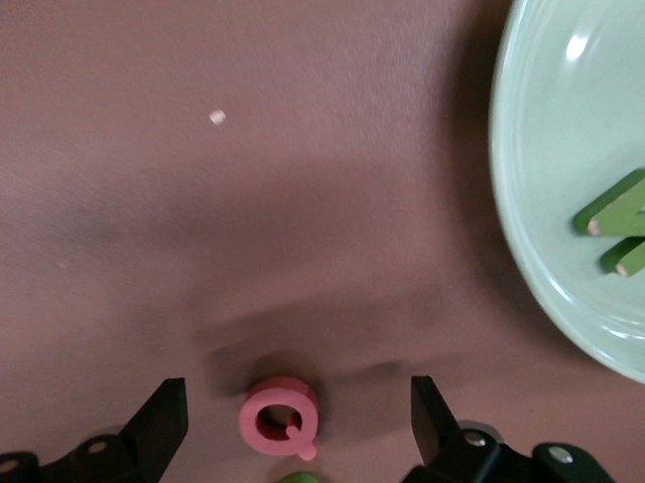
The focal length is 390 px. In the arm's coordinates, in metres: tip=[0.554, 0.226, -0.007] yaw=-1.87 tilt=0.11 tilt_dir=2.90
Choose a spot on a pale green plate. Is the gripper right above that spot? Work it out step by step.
Pale green plate: pixel (567, 121)
Spot straight below the gripper: (299, 384)
Gap right in the image: about 0.097 m
Gap up in the image: about 0.105 m
Image right, in the arm's axes = (cos(yaw), sin(yaw)) = (cos(-1.87), sin(-1.87)) = (-0.295, -0.956)
Image up, in the arm's axes = (-sin(yaw), cos(yaw)) = (0.956, -0.295)
Move = gap right * image right + gap up * image up = 0.097 * (-0.295, -0.956) + 0.105 * (0.956, -0.295) = (0.072, -0.124) m
Goal = tip + move = (0.554, 0.226) + (0.072, -0.124) = (0.626, 0.102) m
Distance to move = sqrt(0.072^2 + (-0.124)^2) = 0.143 m
Lined up (within 0.02 m)? 0.143 >= 0.02, so no
